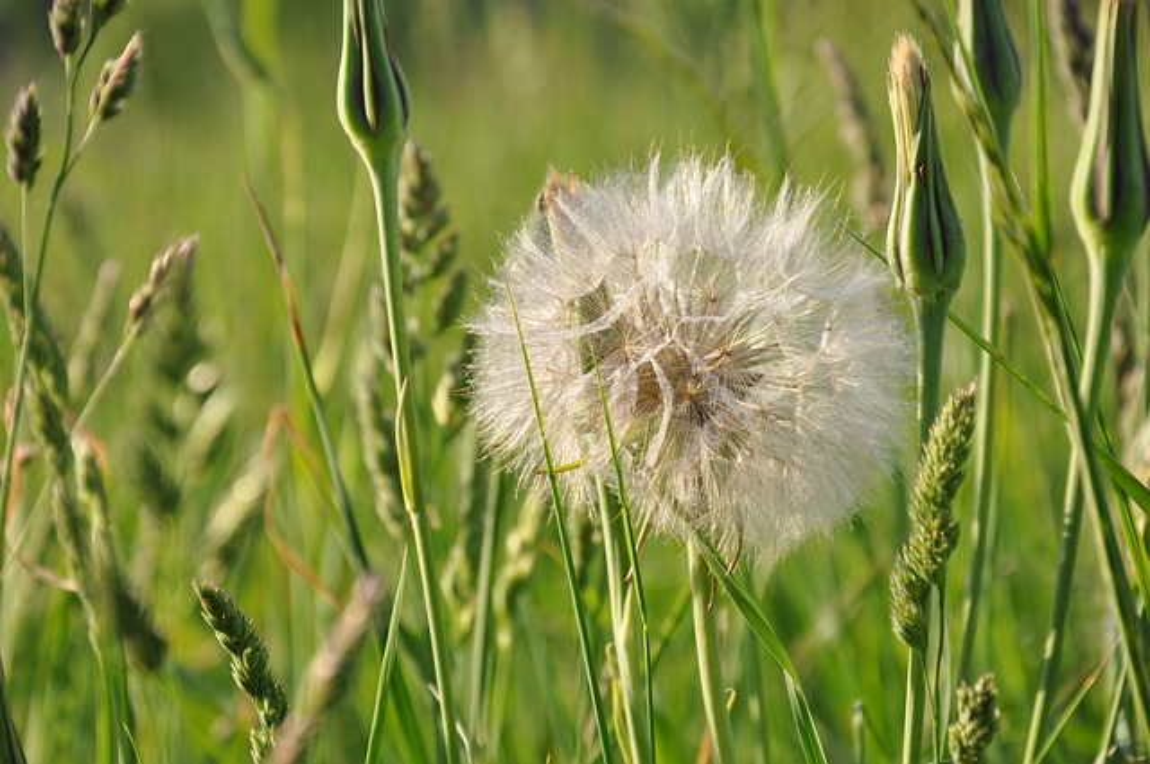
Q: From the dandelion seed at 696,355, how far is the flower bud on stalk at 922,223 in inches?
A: 2.7 in
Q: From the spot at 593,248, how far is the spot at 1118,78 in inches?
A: 5.2 in
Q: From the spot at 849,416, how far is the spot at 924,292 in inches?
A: 1.6 in
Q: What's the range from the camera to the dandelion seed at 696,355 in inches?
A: 18.2 in
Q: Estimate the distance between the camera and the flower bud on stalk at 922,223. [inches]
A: 16.3 in
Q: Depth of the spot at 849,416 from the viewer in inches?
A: 17.7 in
